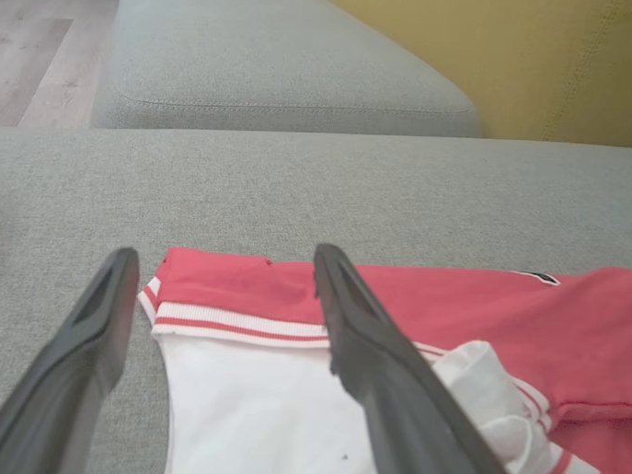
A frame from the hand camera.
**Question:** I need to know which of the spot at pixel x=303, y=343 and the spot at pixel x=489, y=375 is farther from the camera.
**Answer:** Comparing the spot at pixel x=303, y=343 with the spot at pixel x=489, y=375, the object at greater depth is the spot at pixel x=303, y=343.

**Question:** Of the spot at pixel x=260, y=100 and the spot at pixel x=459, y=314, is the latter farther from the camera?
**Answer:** no

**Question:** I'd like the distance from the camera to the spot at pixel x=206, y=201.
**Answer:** Looking through the camera, the spot at pixel x=206, y=201 is about 29.2 cm away.

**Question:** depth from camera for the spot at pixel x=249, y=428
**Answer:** In camera coordinates, the spot at pixel x=249, y=428 has a depth of 16.7 cm.

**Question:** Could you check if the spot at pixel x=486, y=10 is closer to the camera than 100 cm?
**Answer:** yes

